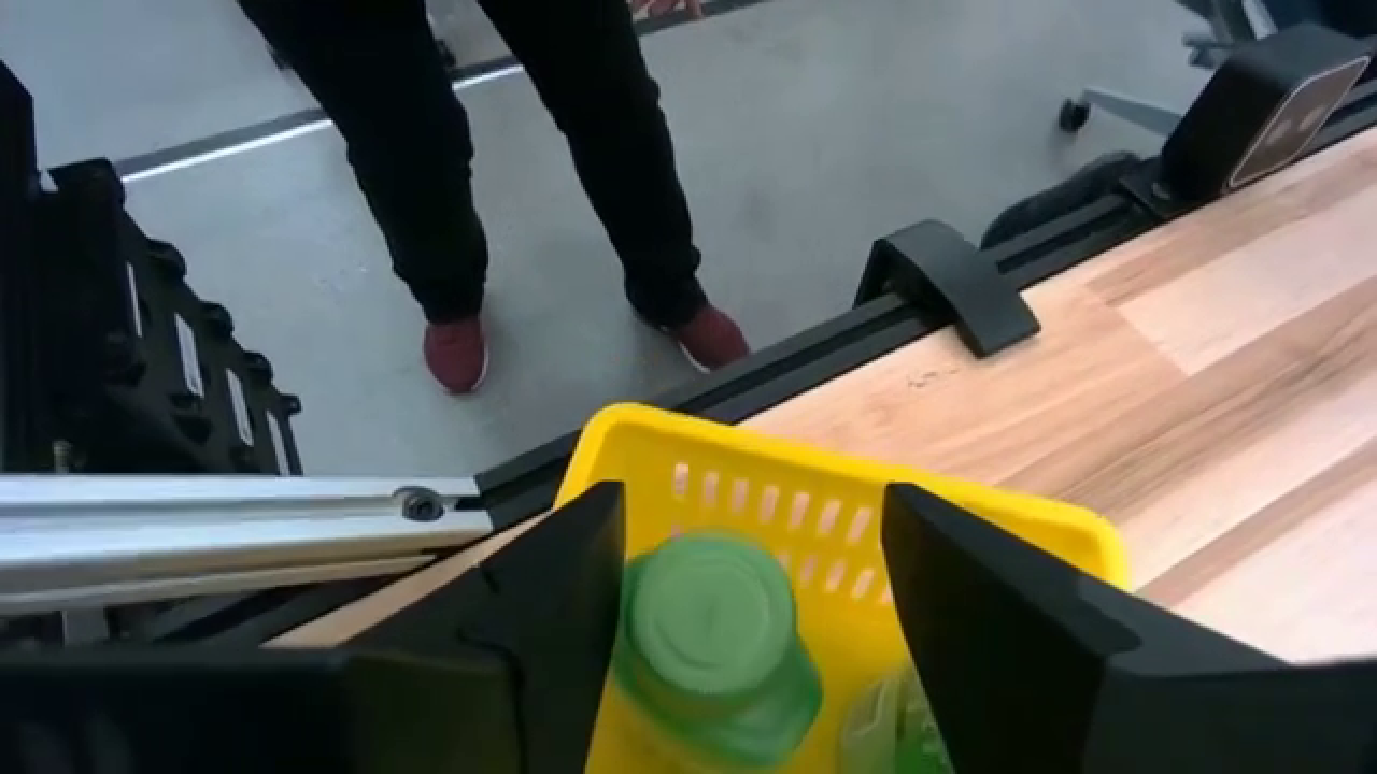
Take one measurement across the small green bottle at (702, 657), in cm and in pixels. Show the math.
Actual span ≈ 2.6 cm
Edge pixels: (618, 684), (795, 629)
Apparent span = √((795 - 618)² + (684 - 629)²) = 185 px
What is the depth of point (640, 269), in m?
1.20
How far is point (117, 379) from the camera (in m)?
0.24
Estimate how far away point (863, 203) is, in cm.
152.8
